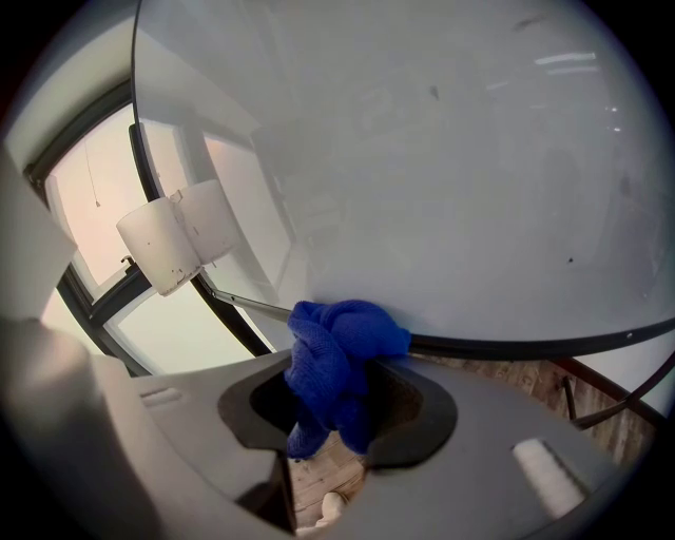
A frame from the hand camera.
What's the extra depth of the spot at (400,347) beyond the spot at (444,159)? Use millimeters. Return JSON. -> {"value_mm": 47}
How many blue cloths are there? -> Just one
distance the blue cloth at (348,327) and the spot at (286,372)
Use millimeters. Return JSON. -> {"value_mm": 41}
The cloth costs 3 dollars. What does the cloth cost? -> 3 dollars
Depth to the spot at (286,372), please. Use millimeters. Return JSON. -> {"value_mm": 70}
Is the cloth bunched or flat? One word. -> Bunched
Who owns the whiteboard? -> Can't tell from the photo
